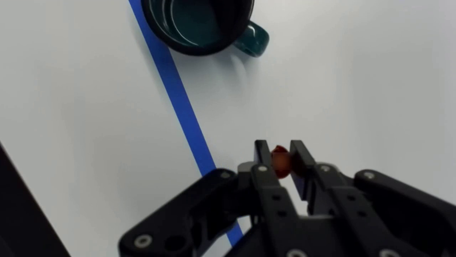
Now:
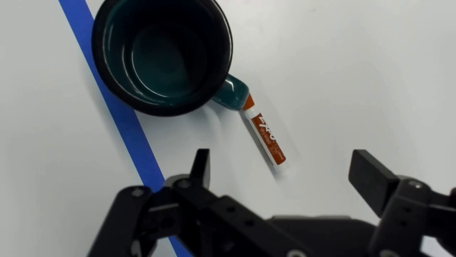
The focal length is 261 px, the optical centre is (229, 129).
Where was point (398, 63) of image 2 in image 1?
[427, 17]
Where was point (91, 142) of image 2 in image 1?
[137, 83]
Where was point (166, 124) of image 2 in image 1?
[198, 70]
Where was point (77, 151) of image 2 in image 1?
[126, 90]
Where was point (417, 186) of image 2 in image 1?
on the gripper
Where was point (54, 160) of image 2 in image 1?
[109, 96]
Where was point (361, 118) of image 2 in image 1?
[381, 72]
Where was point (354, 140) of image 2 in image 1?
[373, 93]
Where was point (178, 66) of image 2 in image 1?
[210, 17]
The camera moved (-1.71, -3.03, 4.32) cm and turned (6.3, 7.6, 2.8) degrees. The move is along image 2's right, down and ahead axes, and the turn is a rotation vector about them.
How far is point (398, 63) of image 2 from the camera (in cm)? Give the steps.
In image 1: (427, 17)
Lens distortion: small
Without the rotation = (427, 17) rotated by (-6.3, -7.6, -2.8) degrees = (367, 50)
Disparity in x = 367 - 398 = -31 px
Pixels from centre = 367 - 229 = 138 px
Depth = (focal length * move right - pixels from centre * move ahead) / disparity = (261 * (-1.71) - 138 * 4.32) / (-31) = (-446.31 - 596.16) / (-31) = -1042.47 / (-31) = 33.6 cm
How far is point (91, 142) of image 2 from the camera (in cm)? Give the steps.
In image 1: (137, 83)
Lens distortion: small
Without the rotation = (137, 83) rotated by (-6.3, -7.6, -2.8) degrees = (96, 116)
Disparity in y = 116 - 142 = -26 px
Pixels from centre = 116 - 129 = -13 px
Depth = (focal length * move down - pixels from centre * move ahead) / disparity = (261 * (-3.03) - (-13) * 4.32) / (-26) = (-790.83 - (-56.16)) / (-26) = -734.67 / (-26) = 28.3 cm
